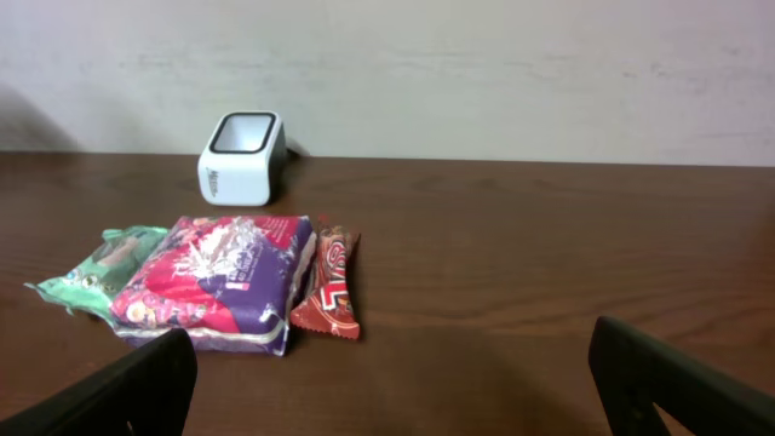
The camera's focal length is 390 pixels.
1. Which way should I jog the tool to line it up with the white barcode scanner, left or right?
left
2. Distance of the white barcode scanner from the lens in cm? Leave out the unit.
45.7
